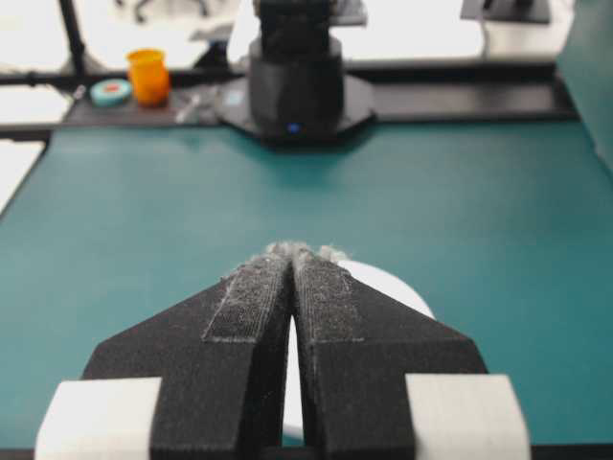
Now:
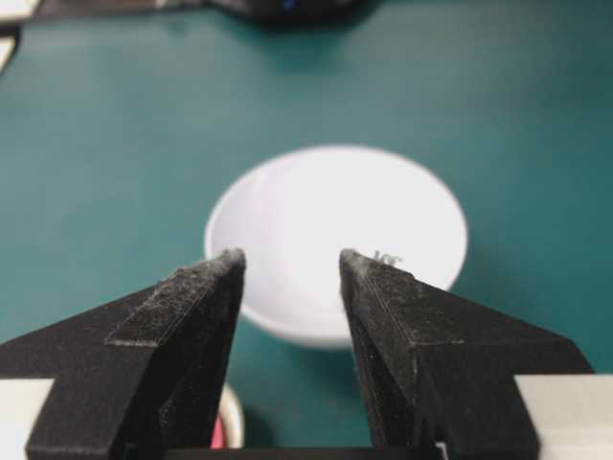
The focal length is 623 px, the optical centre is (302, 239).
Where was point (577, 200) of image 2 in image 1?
[543, 317]
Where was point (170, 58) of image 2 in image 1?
[184, 168]
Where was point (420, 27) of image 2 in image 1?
[409, 155]
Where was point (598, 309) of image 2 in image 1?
[559, 416]
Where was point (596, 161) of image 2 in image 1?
[561, 283]
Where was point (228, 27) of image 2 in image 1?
[238, 144]
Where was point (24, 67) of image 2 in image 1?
[52, 167]
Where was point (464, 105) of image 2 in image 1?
[445, 227]
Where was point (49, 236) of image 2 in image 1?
[63, 321]
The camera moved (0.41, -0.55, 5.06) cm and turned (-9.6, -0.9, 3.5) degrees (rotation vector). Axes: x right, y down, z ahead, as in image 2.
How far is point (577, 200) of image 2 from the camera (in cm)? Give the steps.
Same point in image 1: (543, 317)
Lens distortion: small
With the camera's turn undone = (543, 317) rotated by (9.6, 0.9, -3.5) degrees = (554, 197)
Disparity in x = 554 - 577 = -23 px
Pixels from centre = 554 - 302 = 252 px
Depth = (focal length * move right - pixels from centre * move ahead) / disparity = (623 * 0.41 - 252 * 5.06) / (-23) = (255.43 - 1275.12) / (-23) = -1019.69 / (-23) = 44.3 cm
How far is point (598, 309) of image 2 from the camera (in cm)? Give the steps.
Same point in image 1: (559, 416)
Lens distortion: small
With the camera's turn undone = (559, 416) rotated by (9.6, 0.9, -3.5) degrees = (569, 292)
Disparity in x = 569 - 598 = -29 px
Pixels from centre = 569 - 302 = 267 px
Depth = (focal length * move right - pixels from centre * move ahead) / disparity = (623 * 0.41 - 267 * 5.06) / (-29) = (255.43 - 1351.02) / (-29) = -1095.59 / (-29) = 37.8 cm
